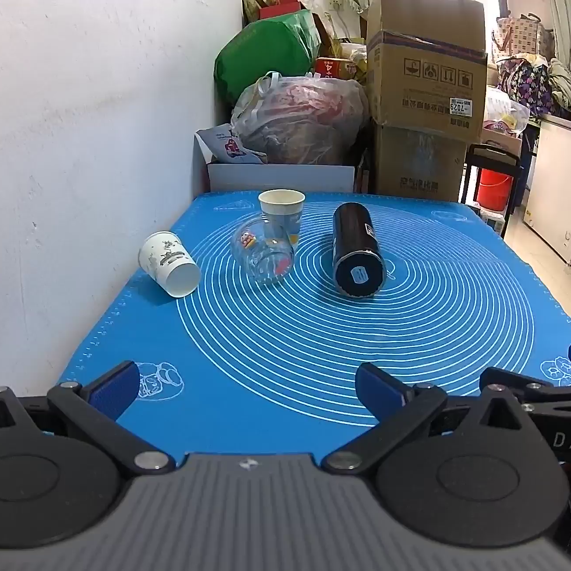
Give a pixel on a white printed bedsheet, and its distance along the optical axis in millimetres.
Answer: This image doesn't seem to have a white printed bedsheet in it.
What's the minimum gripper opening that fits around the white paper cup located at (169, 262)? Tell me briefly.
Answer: Around 57 mm, I'd say.
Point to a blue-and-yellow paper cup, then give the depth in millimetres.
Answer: (281, 209), 460 mm
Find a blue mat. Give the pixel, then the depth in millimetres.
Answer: (291, 351), 332 mm
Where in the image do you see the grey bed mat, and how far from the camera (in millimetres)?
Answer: This image doesn't seem to have a grey bed mat in it.
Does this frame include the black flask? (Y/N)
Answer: Y
